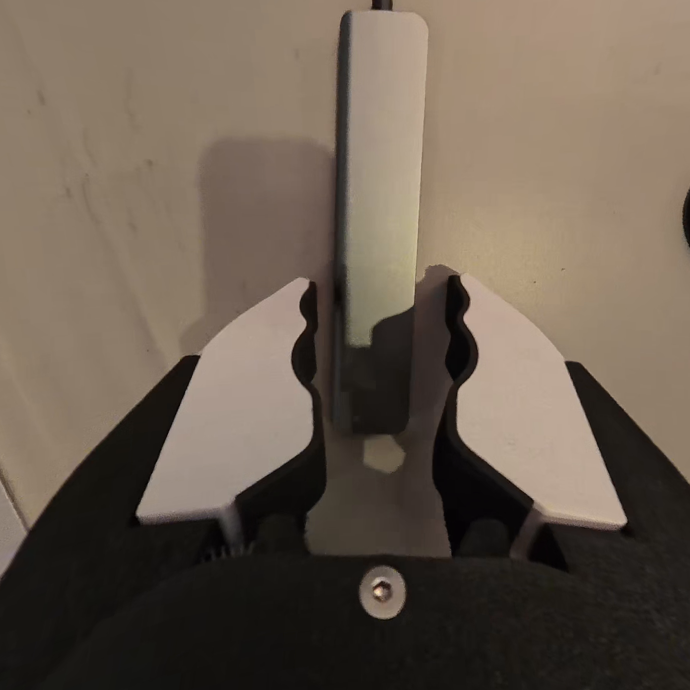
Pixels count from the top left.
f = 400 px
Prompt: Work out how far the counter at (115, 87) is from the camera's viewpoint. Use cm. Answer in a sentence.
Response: Seen from the camera, the counter at (115, 87) lies at a depth of 13.8 centimeters.

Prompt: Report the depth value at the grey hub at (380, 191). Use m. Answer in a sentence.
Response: From the lens, the grey hub at (380, 191) is about 0.130 meters away.

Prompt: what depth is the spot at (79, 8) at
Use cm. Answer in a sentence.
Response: In this image, the depth of the spot at (79, 8) is roughly 13.3 centimeters.

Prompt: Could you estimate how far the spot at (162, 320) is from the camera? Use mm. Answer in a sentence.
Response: The camera is separated from the spot at (162, 320) by 157 millimeters.

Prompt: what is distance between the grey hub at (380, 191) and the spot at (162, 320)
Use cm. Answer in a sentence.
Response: A straight line from the grey hub at (380, 191) to the spot at (162, 320) would be 9.2 centimeters long.

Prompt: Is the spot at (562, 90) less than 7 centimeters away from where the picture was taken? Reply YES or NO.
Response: NO

